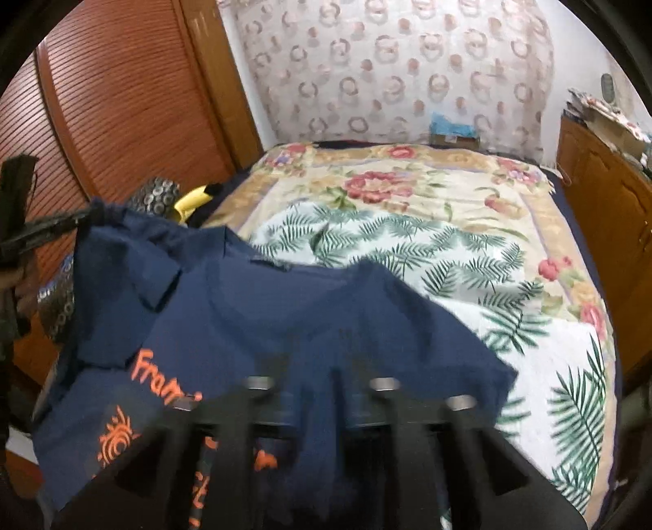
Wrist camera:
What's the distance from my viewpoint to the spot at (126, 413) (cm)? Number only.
16.4
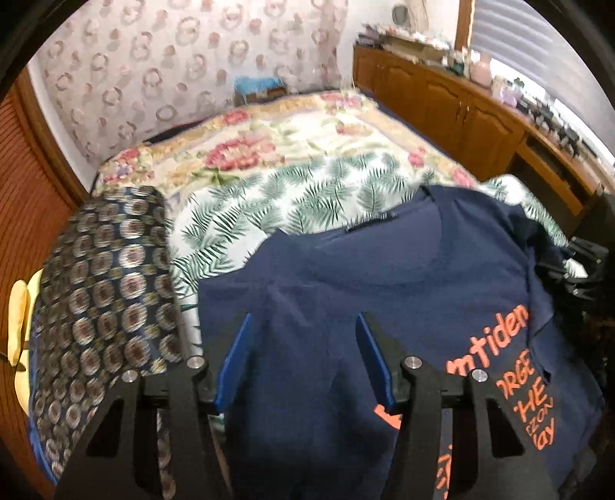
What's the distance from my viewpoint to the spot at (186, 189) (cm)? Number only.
67.3
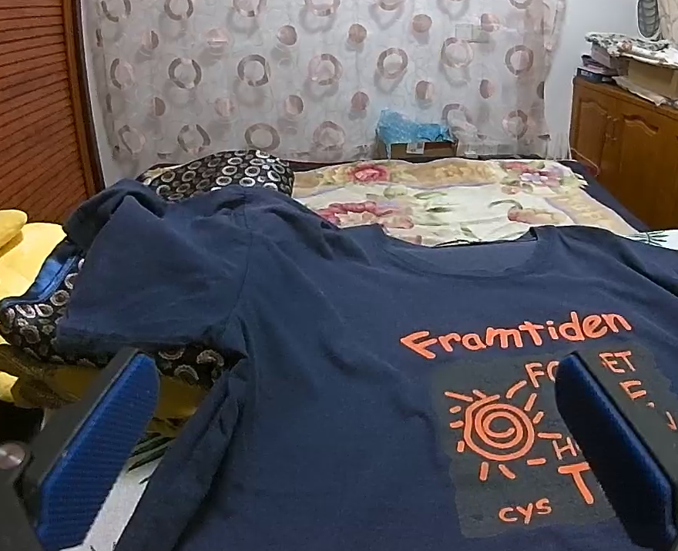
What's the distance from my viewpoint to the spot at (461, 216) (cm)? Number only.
121.9
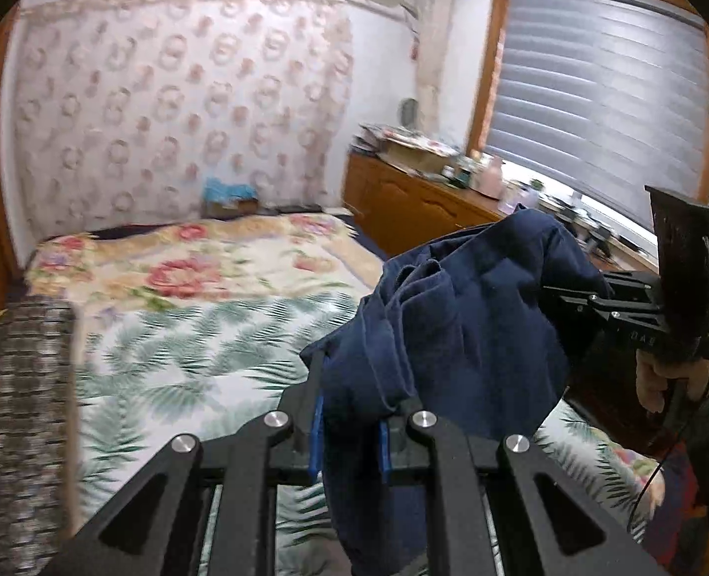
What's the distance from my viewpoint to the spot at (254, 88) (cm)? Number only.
151.1
